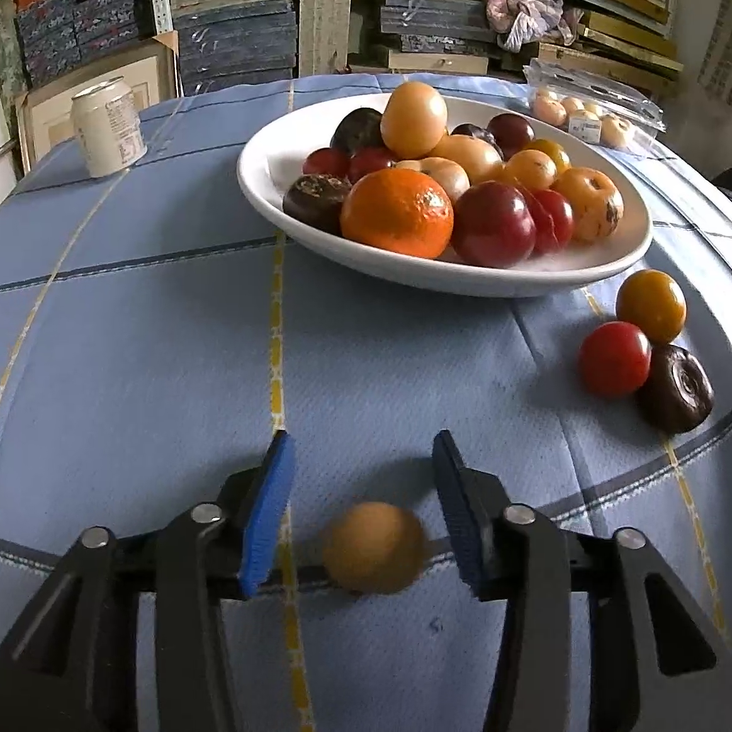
Question: To touch the big orange at [395, 210], would the camera have to travel farther than the small tan-brown round fruit at [374, 548] is from it?
Answer: Yes

Question: Would `dist(the small tan-brown round fruit at [374, 548]) < dist(the big orange at [395, 210])` evaluate to true, with dist measured from the camera?
Answer: Yes

